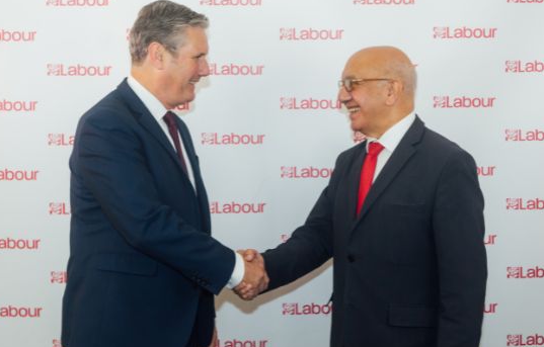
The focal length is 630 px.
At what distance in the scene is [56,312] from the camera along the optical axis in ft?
11.0

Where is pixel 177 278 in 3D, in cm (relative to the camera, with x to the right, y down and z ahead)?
(-35, 39, 233)

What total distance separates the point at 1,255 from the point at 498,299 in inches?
106

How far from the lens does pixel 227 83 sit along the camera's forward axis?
3.31 m

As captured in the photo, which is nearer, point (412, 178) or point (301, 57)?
point (412, 178)

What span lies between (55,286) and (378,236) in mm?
1924

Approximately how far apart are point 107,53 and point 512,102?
214 cm

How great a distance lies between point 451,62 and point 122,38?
173cm

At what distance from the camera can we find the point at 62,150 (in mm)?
3307

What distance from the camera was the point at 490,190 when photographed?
334 centimetres

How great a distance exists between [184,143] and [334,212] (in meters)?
0.69

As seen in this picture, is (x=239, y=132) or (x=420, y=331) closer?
(x=420, y=331)

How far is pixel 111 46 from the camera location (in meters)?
3.28

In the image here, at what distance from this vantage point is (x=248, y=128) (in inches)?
131

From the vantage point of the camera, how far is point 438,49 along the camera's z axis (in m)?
3.29

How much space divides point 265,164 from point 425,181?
1.25 metres

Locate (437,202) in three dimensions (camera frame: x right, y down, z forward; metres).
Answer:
(0.58, 0.10, 2.19)

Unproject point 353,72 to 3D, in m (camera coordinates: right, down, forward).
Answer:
(0.33, -0.41, 2.51)

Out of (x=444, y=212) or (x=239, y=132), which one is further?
(x=239, y=132)

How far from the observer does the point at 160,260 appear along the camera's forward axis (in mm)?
2256

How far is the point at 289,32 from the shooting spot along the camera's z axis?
10.8 feet
